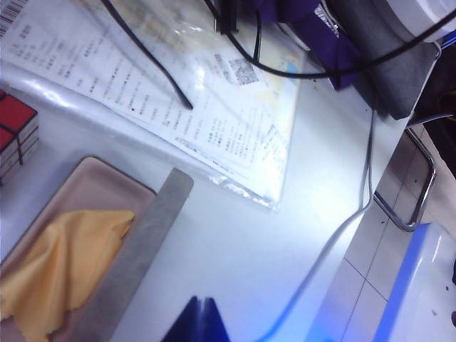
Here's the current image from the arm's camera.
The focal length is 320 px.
[request] How much more forward travel do the fingers need to be level with the yellow cloth @ (57, 271), in centimetres? Format: JSON
[reply] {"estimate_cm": 9.2}
[request] How much lateral travel brings the tool tip in line with the yellow cloth @ (57, 271), in centimetres? Format: JSON Count left as positive.
[reply] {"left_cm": 11.0}
